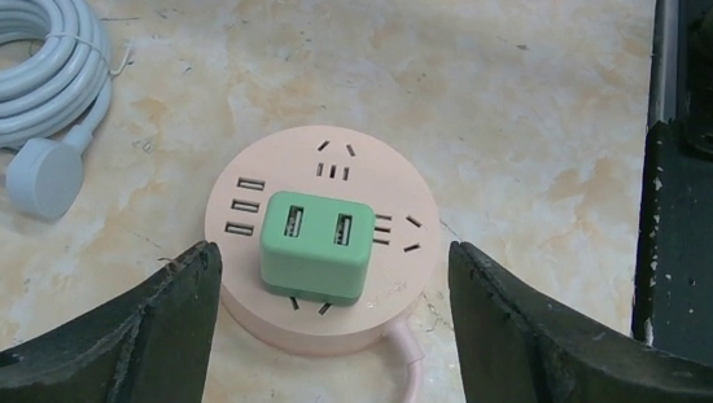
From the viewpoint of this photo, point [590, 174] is 12.9 in away.
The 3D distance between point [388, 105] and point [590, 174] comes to 4.9 in.
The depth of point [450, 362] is 10.3 in.
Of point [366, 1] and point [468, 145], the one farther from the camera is point [366, 1].
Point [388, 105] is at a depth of 13.2 in.
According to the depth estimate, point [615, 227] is 12.2 in from the camera.
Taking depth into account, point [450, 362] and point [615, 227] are 4.9 in apart.
